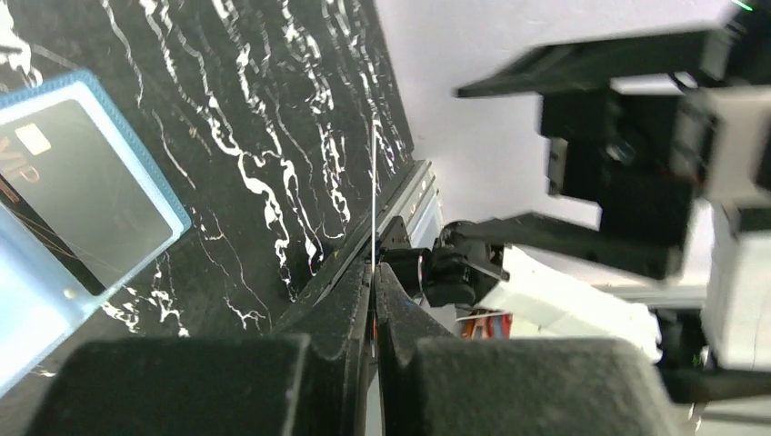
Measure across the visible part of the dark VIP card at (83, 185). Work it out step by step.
True span ≈ 5.3 cm
Edge pixels: (27, 226), (120, 159)
Apparent span = √((120 - 27)² + (226 - 159)²) = 115 px
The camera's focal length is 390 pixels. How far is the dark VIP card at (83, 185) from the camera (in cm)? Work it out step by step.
Depth = focal length × true span / apparent span = 390 × 5.3 / 115 = 18.0 cm
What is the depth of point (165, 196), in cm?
23.3
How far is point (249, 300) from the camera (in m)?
0.302
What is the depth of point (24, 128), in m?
0.174
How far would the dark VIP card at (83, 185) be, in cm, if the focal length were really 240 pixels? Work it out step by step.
Depth = focal length × true span / apparent span = 240 × 5.3 / 115 = 11.1 cm
